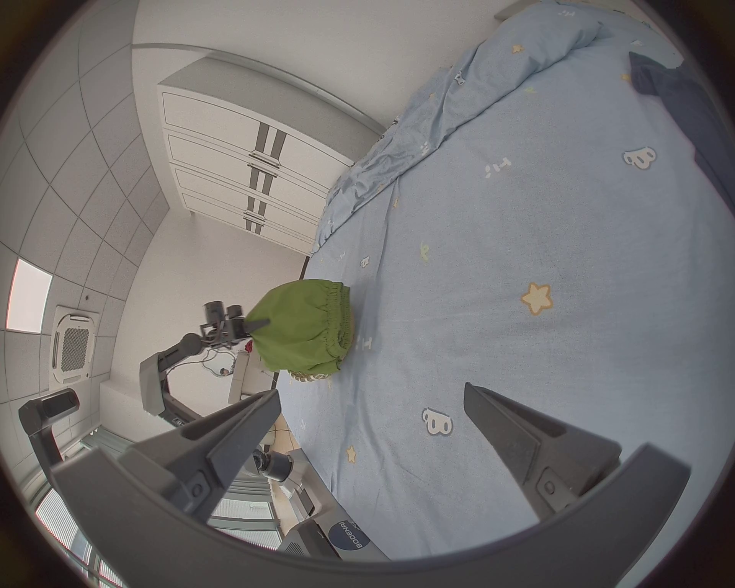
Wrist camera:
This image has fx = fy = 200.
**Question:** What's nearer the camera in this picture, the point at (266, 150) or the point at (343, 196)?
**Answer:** the point at (343, 196)

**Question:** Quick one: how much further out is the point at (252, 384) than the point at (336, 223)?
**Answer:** ~1.864 m

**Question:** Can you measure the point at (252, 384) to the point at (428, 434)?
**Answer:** ~3.477 m

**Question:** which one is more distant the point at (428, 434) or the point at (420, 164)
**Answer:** the point at (420, 164)

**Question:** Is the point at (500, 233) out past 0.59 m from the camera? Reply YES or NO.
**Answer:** NO

